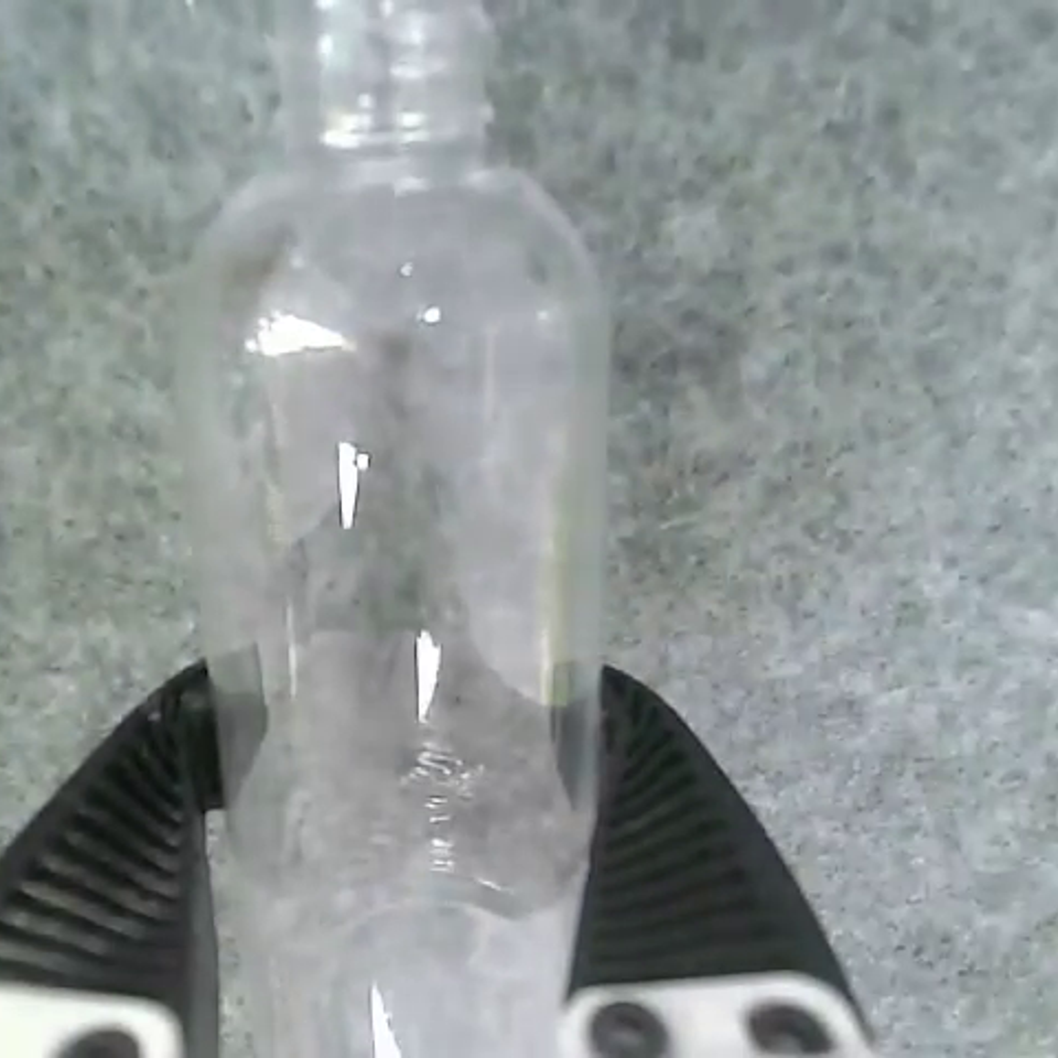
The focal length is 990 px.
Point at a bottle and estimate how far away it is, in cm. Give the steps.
Location: (393, 340)
Edge pixels: (192, 529), (602, 529)
Size in the image = 602 − 192 = 410 px
Actual size ≈ 5.4 cm
Depth = focal length × actual size ÷ size in the image = 990 × 5.4 ÷ 410 = 13.0 cm
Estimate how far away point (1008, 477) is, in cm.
14.1
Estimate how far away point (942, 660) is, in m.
0.15
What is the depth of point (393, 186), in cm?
11.7
